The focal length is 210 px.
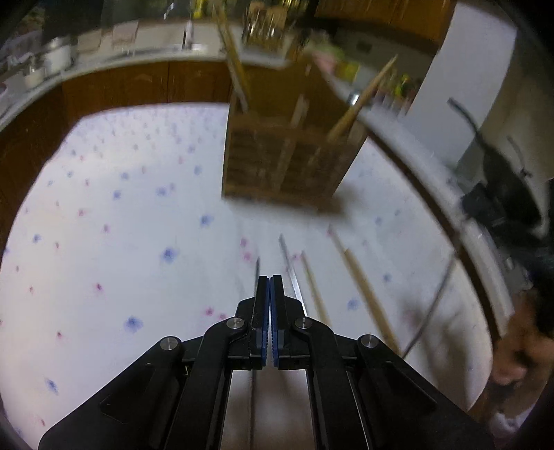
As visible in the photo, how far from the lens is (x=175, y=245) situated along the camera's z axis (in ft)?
0.692

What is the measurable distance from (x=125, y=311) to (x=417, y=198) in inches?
21.95

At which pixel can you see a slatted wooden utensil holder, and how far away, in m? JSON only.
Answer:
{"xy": [287, 162], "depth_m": 0.232}

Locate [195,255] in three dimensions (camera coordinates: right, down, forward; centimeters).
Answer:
(-7.3, 2.9, 21.0)

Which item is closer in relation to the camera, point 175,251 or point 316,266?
point 175,251

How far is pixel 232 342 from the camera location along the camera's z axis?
0.240ft

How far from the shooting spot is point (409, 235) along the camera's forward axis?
31.5 centimetres

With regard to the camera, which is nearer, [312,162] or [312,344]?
[312,344]

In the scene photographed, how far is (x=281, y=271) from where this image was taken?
22.4 cm

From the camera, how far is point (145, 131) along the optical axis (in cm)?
33.1

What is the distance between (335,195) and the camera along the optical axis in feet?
1.080

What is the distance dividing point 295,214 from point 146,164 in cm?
23.2

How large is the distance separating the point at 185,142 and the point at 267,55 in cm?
132.3

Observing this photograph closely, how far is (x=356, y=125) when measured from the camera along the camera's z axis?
0.211m

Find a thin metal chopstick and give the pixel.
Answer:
(257, 270)

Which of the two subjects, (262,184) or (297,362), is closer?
(297,362)

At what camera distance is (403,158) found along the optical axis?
477 mm

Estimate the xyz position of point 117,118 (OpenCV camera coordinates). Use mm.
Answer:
(-339, -248, 348)

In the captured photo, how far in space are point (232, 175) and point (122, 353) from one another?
0.224 m
